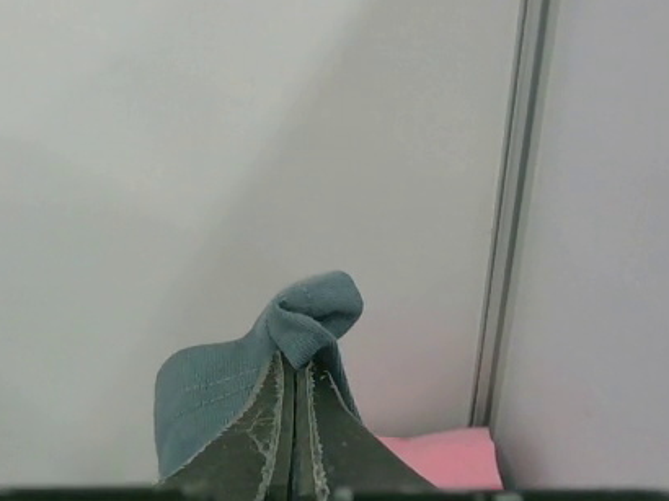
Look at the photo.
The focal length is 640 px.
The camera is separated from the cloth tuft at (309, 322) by 136 millimetres.
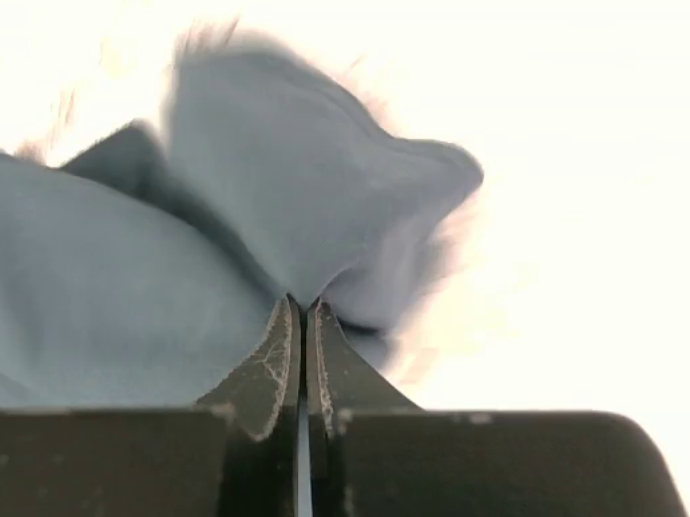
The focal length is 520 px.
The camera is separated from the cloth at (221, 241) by 227 millimetres.
